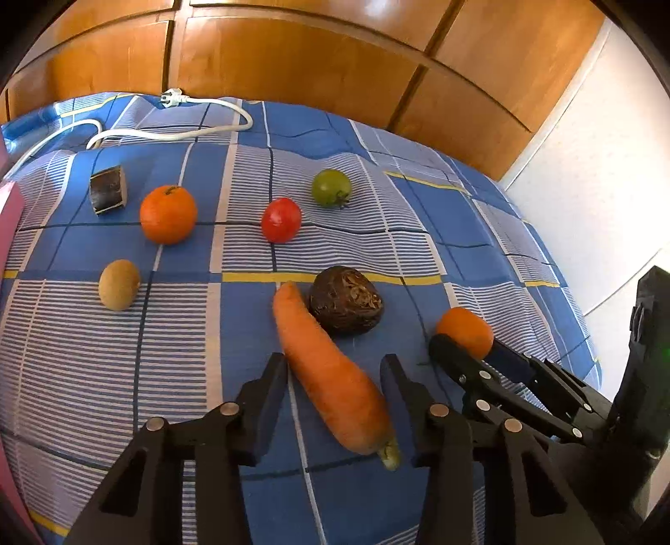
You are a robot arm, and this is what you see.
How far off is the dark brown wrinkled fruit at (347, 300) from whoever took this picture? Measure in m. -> 0.133 metres
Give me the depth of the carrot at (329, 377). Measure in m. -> 0.106 metres
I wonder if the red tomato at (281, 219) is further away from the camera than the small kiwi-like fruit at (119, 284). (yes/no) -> yes
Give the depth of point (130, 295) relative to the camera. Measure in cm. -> 10.1 centimetres
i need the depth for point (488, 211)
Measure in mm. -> 331 millimetres
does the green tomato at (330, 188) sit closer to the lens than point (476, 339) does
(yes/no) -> no
